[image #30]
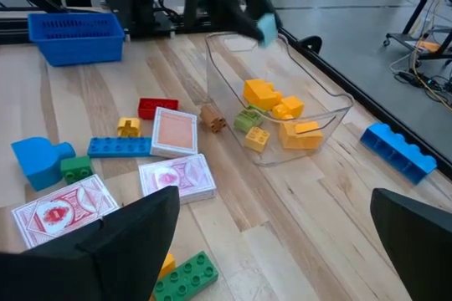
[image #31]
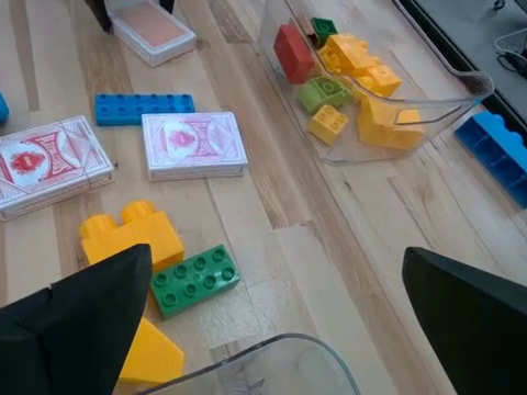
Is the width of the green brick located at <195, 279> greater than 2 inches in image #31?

no

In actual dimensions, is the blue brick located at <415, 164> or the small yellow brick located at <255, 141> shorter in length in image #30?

the small yellow brick

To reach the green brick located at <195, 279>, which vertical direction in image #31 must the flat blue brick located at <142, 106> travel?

down

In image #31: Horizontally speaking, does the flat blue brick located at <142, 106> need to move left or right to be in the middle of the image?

right

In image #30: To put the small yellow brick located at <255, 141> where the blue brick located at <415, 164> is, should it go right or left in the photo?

right

